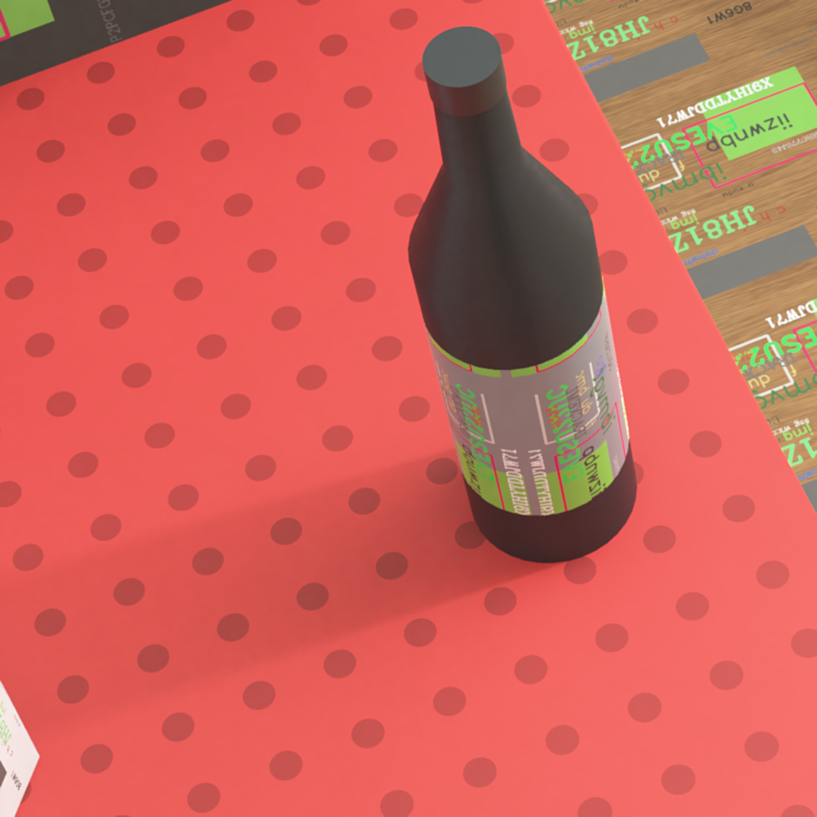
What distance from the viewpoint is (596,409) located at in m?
1.34

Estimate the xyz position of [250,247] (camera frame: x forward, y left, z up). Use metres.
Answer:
(1.542, 0.077, 0.078)

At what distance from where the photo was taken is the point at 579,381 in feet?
4.31

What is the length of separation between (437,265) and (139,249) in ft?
1.06

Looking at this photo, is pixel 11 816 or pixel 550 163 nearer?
pixel 11 816

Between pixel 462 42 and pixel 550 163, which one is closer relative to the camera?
pixel 462 42

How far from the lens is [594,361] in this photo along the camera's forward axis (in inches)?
51.77

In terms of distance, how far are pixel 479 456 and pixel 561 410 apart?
0.05 meters

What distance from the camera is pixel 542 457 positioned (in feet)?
4.41

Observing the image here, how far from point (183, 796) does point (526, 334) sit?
26.5cm

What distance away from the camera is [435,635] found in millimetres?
1402

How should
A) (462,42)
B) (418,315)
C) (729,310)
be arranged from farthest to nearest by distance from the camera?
1. (729,310)
2. (418,315)
3. (462,42)

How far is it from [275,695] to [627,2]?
142.4cm

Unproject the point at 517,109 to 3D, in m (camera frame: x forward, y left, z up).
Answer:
(1.565, -0.054, 0.147)

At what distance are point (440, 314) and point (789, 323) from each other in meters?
1.26

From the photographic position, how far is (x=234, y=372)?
150.0 centimetres

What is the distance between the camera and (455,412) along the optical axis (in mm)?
1343

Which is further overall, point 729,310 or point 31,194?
point 729,310

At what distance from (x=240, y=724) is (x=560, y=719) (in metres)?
0.14

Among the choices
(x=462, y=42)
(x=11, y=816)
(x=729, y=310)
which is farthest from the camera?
(x=729, y=310)

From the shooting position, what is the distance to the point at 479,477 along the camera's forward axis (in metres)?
1.38

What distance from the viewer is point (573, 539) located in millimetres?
1400

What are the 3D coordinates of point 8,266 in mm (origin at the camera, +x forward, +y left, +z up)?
(1558, 196, 69)
